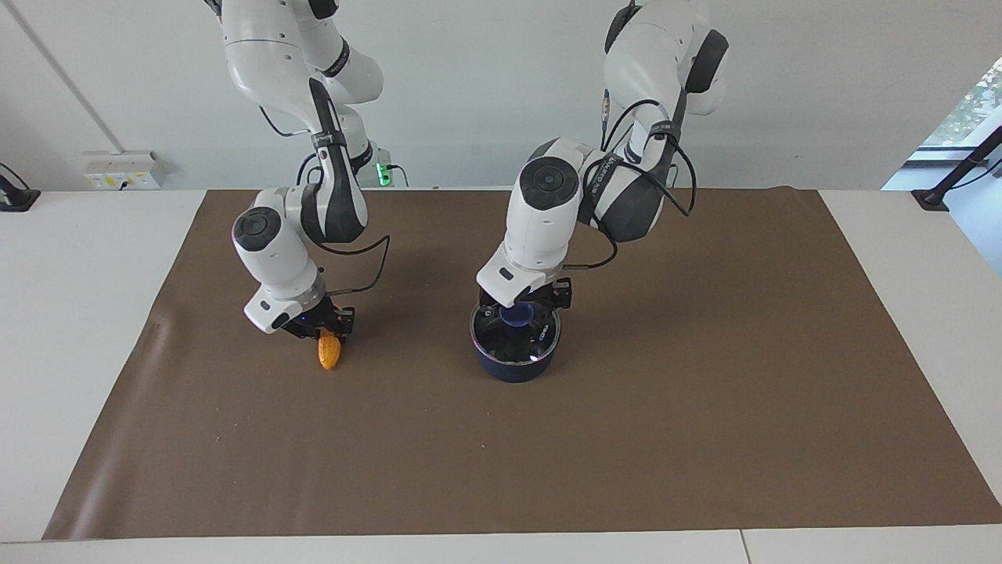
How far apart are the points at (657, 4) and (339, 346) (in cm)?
81.0
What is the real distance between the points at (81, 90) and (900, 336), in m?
2.468
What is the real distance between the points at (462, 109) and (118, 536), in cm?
151.9
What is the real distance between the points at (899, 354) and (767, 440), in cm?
38.4
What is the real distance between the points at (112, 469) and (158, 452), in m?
0.072
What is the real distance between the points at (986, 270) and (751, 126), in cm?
96.7
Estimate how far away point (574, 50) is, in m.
1.605
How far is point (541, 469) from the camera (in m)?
0.841
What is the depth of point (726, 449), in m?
0.865
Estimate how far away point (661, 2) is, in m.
0.722
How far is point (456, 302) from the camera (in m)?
1.041
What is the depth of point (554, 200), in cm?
54.5
